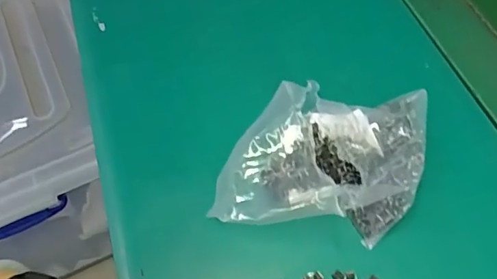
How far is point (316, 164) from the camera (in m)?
0.33
